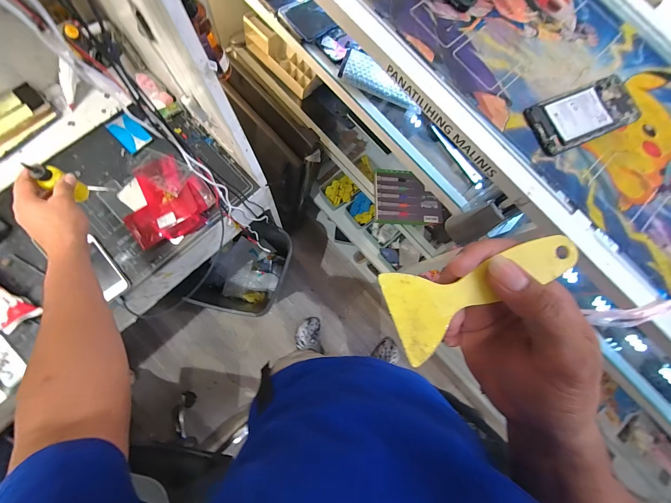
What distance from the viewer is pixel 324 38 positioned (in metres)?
0.584

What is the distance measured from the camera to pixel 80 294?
366 millimetres

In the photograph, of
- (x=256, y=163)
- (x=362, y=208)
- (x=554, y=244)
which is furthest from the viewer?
(x=362, y=208)

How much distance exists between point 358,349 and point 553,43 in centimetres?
120.0

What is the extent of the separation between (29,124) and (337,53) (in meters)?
0.644

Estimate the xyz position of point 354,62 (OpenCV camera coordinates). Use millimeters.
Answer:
(39, -378, 568)

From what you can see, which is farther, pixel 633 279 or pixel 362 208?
pixel 362 208

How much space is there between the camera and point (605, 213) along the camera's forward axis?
35.9 centimetres

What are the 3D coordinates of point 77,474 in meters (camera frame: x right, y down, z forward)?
(-0.199, 0.172, 0.218)

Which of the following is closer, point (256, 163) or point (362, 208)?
point (256, 163)

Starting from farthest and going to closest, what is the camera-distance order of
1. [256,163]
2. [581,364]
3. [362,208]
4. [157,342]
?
[157,342] → [362,208] → [256,163] → [581,364]

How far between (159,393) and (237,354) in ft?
1.159

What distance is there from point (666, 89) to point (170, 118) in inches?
33.41

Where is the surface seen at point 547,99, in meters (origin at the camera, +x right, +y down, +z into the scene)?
(0.281, -0.201, 0.376)

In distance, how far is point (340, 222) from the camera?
110.1cm

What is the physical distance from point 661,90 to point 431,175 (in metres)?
0.327

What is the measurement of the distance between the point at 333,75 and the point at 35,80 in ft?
1.990

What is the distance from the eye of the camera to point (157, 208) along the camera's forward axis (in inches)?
22.84

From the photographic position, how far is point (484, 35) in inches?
15.27

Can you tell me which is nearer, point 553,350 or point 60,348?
point 553,350

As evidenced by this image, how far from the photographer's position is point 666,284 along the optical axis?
34.9cm

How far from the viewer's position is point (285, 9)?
55.9 cm

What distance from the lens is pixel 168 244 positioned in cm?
58.7
